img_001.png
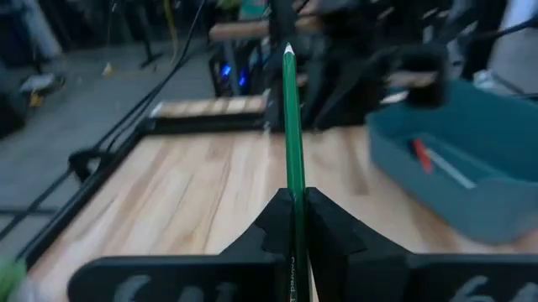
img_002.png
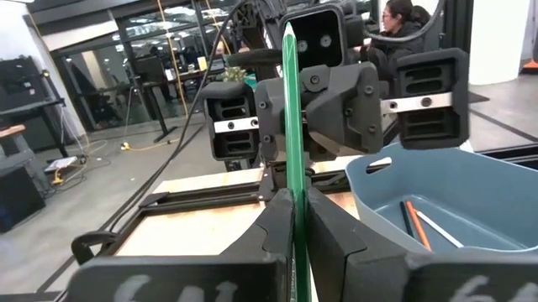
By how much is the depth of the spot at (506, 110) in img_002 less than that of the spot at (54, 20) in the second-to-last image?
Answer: 1.314 meters
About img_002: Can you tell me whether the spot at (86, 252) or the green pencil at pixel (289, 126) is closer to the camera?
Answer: The green pencil at pixel (289, 126)
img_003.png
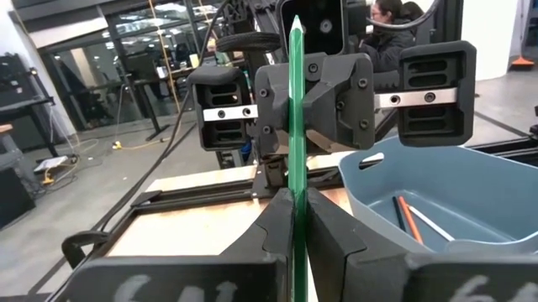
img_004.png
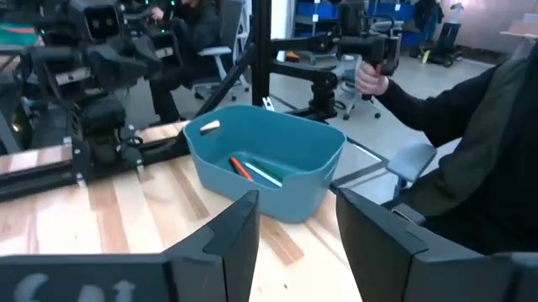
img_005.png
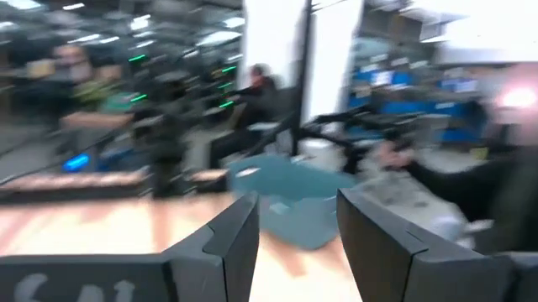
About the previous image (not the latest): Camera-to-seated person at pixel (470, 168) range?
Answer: About 0.736 meters
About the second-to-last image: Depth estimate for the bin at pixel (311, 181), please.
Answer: About 0.406 meters
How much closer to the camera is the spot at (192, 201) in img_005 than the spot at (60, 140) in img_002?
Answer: 3.592 meters
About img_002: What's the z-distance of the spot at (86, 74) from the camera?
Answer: About 4.612 meters
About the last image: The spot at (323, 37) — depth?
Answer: About 3.929 meters
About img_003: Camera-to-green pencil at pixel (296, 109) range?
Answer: About 0.116 meters
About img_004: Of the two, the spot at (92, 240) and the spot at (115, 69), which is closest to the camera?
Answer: The spot at (115, 69)
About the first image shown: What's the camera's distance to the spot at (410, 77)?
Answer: About 0.251 meters
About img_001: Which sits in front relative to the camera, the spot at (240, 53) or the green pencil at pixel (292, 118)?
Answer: The green pencil at pixel (292, 118)
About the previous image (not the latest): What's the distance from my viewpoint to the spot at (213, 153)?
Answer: About 0.593 meters
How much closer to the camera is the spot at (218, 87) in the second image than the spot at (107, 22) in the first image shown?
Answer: 4.106 meters
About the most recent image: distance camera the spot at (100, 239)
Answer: About 0.518 meters
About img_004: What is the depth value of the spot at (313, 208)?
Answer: About 0.467 meters
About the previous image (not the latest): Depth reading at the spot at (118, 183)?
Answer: About 0.547 meters
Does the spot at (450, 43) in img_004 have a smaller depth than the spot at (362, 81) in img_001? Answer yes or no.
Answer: No
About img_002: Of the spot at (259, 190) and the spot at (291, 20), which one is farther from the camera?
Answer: The spot at (259, 190)
